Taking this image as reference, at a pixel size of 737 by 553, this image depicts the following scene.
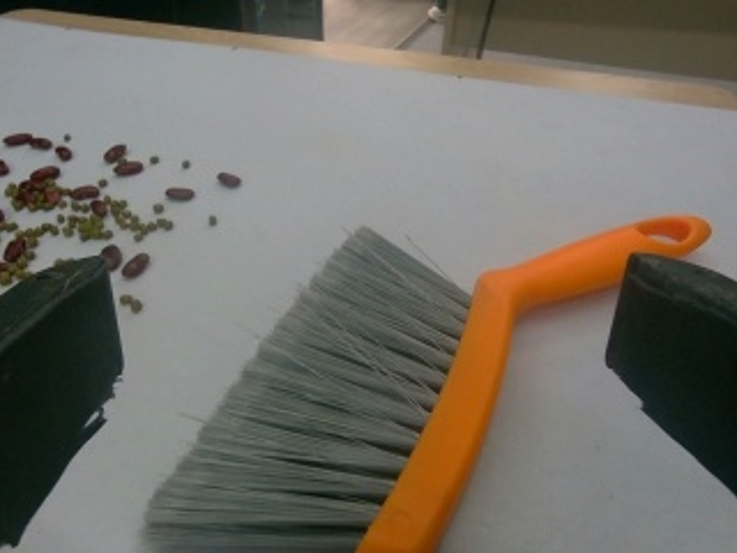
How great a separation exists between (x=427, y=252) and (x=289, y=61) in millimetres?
274

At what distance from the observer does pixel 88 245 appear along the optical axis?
0.230 m

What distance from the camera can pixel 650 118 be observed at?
34.4 cm

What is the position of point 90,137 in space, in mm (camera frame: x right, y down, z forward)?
(-182, -92, 314)

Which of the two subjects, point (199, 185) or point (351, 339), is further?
point (199, 185)

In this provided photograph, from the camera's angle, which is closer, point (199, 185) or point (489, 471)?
point (489, 471)

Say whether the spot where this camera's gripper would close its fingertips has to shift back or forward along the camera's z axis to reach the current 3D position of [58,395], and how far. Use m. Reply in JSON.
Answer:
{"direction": "back", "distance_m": 0.046}

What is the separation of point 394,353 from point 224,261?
91 mm

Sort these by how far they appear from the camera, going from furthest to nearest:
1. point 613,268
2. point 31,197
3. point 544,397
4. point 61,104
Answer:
1. point 61,104
2. point 31,197
3. point 613,268
4. point 544,397

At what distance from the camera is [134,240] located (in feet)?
0.767

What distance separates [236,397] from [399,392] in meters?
0.057

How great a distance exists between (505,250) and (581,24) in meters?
1.363

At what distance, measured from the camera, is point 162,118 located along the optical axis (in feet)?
1.106

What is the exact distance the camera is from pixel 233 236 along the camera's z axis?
0.238 m

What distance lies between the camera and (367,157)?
0.299 metres

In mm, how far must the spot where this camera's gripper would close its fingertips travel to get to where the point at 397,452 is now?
70

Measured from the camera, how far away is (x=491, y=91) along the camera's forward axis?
0.378 meters

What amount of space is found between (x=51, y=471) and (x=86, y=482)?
0.100m

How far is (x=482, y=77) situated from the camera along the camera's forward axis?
1.395 feet

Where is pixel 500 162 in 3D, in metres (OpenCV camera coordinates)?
(0.076, -0.066, 0.296)

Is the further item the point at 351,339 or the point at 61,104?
the point at 61,104

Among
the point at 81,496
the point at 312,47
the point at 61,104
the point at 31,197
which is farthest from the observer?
the point at 312,47

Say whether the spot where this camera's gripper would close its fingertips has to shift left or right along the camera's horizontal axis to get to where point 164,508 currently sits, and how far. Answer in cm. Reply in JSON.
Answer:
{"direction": "left", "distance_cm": 5.9}

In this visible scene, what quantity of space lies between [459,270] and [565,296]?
0.144 feet

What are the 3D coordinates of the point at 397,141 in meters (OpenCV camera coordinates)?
(0.017, -0.084, 0.314)

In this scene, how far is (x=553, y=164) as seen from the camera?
29.6 cm

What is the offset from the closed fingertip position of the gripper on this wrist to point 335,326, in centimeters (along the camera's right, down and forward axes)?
(-1.3, 1.3, 8.6)
